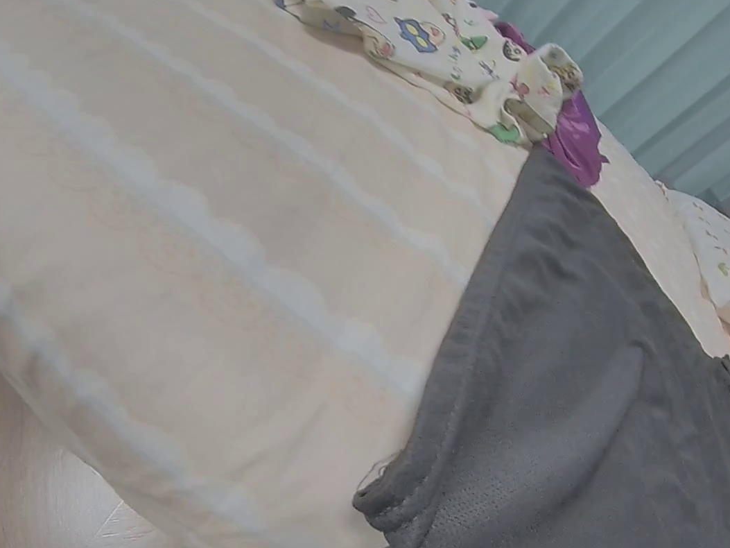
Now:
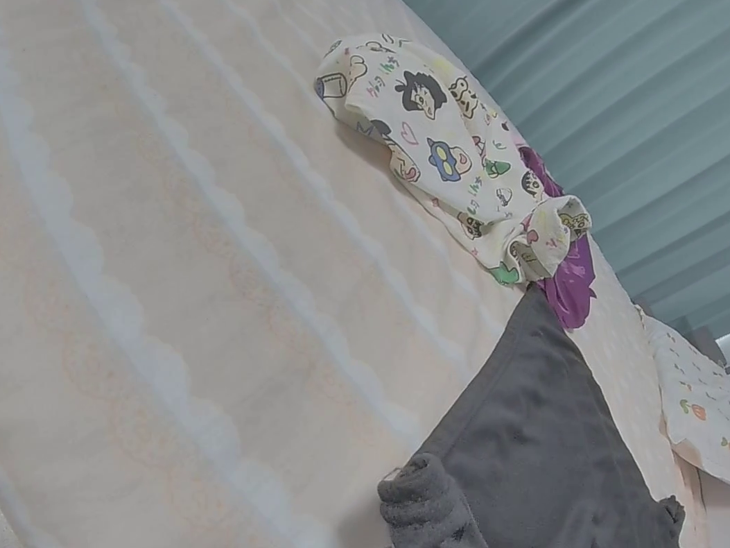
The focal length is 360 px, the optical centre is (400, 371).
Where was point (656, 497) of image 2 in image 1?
[710, 353]
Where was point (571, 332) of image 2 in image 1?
[588, 187]
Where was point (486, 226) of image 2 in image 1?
[475, 92]
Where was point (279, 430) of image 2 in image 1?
[301, 243]
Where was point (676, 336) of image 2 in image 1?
[703, 206]
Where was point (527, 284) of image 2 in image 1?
[531, 144]
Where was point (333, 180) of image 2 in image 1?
[312, 64]
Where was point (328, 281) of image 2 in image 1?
[326, 134]
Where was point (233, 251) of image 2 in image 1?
[231, 117]
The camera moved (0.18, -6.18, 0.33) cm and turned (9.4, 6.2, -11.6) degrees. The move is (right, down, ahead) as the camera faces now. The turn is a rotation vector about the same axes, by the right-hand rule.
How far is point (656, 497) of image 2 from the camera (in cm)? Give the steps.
In image 1: (710, 353)
Lens distortion: too large to triangulate
Estimated depth ≈ 50.1 cm
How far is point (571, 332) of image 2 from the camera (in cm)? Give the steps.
In image 1: (588, 187)
Lens distortion: too large to triangulate
Estimated depth ≈ 46.0 cm
